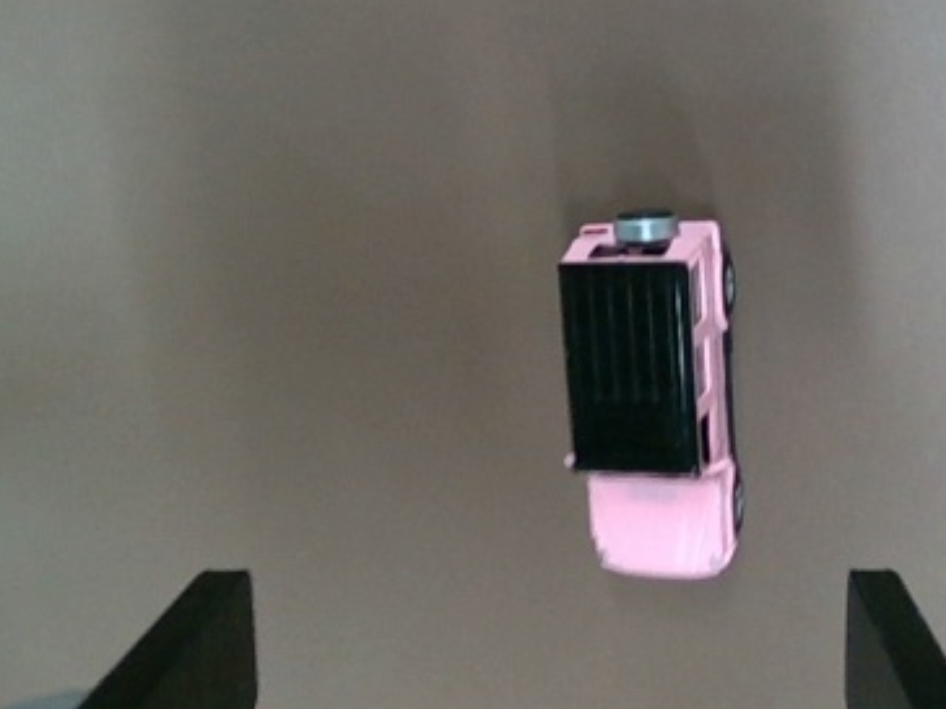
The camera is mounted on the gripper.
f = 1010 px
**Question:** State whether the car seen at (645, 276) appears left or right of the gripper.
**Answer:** right

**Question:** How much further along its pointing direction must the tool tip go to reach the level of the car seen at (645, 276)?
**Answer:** 5.8 in

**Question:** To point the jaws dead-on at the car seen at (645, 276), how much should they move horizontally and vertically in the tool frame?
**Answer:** right by 0.8 in / up by 1.1 in

